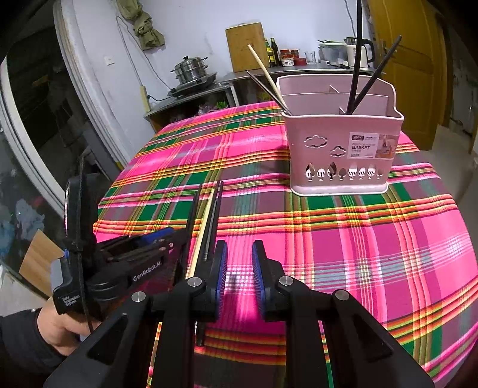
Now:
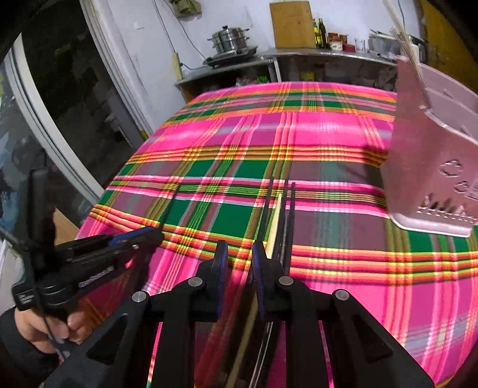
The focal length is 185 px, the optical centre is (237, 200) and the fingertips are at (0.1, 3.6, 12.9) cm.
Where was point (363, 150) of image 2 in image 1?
[277, 151]
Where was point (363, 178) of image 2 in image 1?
[272, 169]
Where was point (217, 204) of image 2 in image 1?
[175, 203]
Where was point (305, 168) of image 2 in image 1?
[232, 171]
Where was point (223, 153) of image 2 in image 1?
[179, 170]
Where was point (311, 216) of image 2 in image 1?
[232, 199]
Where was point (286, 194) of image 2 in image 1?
[217, 189]
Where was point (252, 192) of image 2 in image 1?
[196, 192]
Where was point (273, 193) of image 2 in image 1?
[209, 190]
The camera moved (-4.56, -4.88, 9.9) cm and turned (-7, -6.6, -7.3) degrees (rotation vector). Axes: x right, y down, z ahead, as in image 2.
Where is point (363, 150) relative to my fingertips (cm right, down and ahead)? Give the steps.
Match in image 1: (277, 151)
Lens distortion: too large to triangulate
Estimated depth ≈ 19.6 cm
Right of the camera ≈ 16.7 cm
Down from the camera ≈ -6.7 cm
Offset = (right, down, depth) − fingertips = (16.7, -6.7, 19.6) − (0.1, 3.6, 12.9) = (16.6, -10.3, 6.7) cm
Would closing now pinch that exact spot? no
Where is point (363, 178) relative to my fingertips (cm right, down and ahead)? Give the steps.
Match in image 1: (272, 169)
Lens distortion: too large to triangulate
Estimated depth ≈ 17.2 cm
Right of the camera ≈ 14.2 cm
Down from the camera ≈ -2.6 cm
Offset = (right, down, depth) − fingertips = (14.2, -2.6, 17.2) − (0.1, 3.6, 12.9) = (14.1, -6.2, 4.3) cm
Would closing now pinch that exact spot? no
